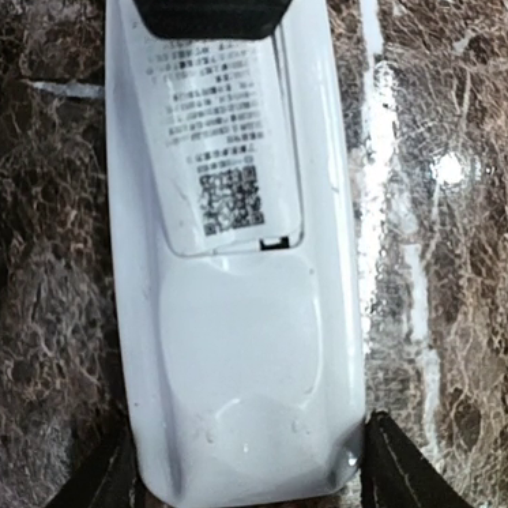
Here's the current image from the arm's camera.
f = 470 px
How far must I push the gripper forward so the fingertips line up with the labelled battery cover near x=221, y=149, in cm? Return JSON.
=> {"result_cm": 1.4}
